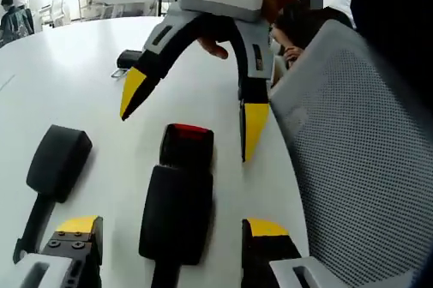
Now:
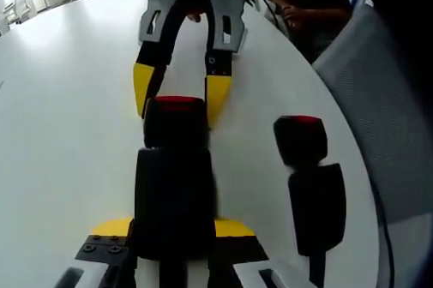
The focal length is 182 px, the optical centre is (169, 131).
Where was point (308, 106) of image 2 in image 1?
[227, 126]
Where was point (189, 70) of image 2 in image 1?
hidden
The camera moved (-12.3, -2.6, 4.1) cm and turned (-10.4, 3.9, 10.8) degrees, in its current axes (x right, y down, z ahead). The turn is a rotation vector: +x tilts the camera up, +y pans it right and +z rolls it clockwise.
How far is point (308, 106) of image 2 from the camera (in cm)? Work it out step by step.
Same point in image 1: (227, 126)
Lens distortion: too large to triangulate
Estimated depth ≈ 17.7 cm
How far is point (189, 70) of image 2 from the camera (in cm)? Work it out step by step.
Same point in image 1: hidden, so can't triangulate
Estimated depth ≈ 20.6 cm
